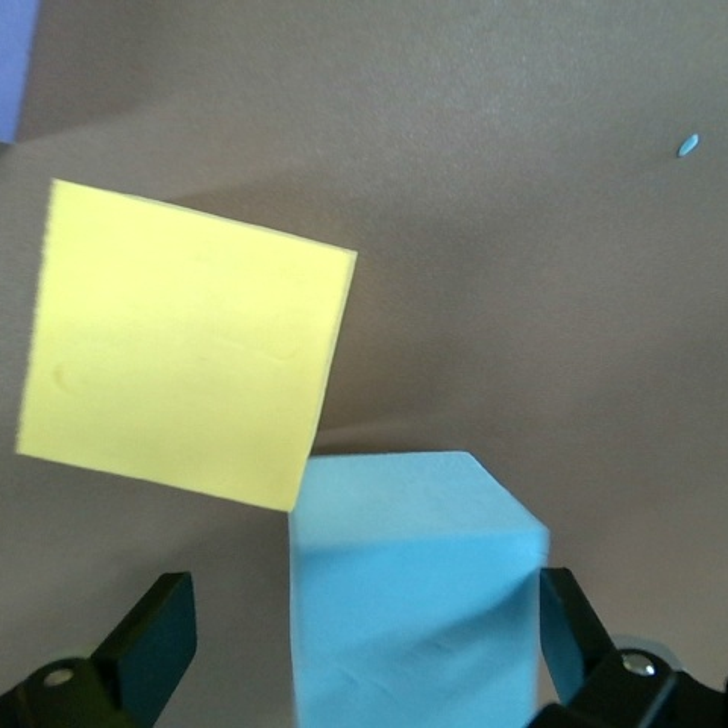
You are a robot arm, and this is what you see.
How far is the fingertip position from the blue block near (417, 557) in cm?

3.4

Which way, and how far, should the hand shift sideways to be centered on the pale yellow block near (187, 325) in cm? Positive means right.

-3.5

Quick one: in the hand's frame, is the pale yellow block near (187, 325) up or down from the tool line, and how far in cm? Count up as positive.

7.3

